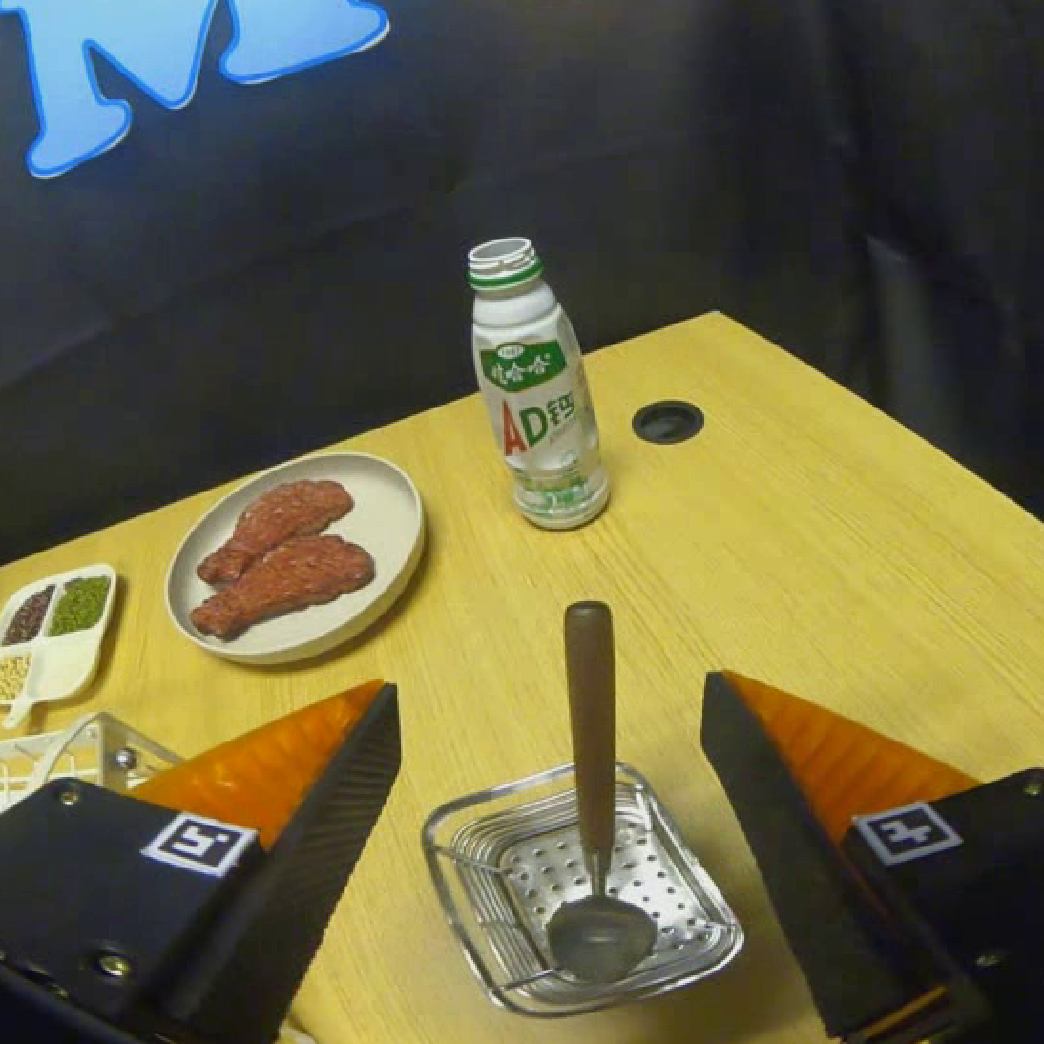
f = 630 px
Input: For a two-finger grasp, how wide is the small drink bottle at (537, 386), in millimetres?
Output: That'd be about 56 millimetres.
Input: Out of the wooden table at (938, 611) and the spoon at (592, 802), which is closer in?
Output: It looks like the spoon is nearer.
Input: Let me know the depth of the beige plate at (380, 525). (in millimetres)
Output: Its depth is about 406 millimetres.
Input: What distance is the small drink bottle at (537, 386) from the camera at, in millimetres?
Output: Looks like 314 millimetres.
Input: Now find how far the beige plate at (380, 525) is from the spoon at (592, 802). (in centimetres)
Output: Roughly 29.5 centimetres in a straight line.
